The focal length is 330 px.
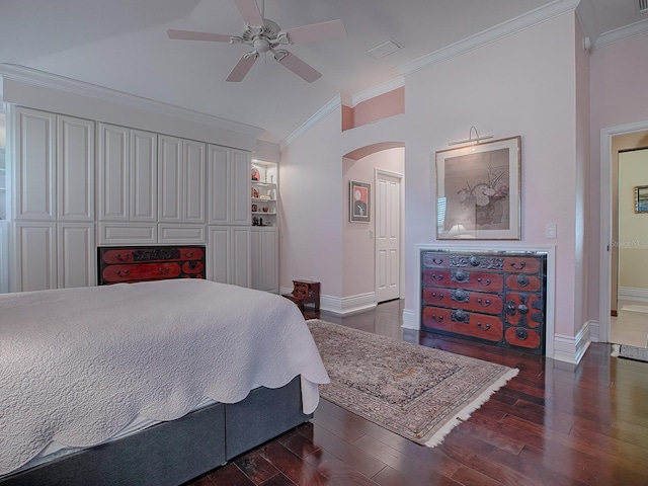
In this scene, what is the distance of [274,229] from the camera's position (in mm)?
5797

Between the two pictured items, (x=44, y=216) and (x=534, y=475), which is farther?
(x=44, y=216)

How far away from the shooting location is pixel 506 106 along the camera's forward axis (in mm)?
3246

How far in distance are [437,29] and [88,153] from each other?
4.01 m

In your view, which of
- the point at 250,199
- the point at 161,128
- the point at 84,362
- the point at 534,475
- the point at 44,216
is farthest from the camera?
the point at 250,199

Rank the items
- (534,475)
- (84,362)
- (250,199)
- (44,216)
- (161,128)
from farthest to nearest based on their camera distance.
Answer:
(250,199) > (161,128) > (44,216) > (534,475) > (84,362)

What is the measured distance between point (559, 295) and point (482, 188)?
3.96 ft

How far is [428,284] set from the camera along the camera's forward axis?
12.4 feet

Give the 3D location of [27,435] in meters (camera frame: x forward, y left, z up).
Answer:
(1.02, 0.91, -0.59)

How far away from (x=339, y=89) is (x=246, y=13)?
2539 millimetres

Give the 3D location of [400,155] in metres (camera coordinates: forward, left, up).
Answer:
(5.84, -1.35, 1.55)

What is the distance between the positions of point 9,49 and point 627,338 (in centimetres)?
666

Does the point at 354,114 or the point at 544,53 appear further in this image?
the point at 354,114

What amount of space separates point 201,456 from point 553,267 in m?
3.08

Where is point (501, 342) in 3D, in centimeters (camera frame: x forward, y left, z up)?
(321, -173, -97)

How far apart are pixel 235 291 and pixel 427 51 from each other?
11.0 feet

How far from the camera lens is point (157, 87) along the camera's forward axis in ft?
12.9

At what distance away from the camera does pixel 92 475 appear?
1154 millimetres

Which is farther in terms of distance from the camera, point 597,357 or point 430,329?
point 430,329

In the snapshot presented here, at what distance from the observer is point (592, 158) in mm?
3402

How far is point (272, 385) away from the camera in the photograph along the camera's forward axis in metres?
1.63

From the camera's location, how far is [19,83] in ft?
11.0

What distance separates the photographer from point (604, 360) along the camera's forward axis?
287cm
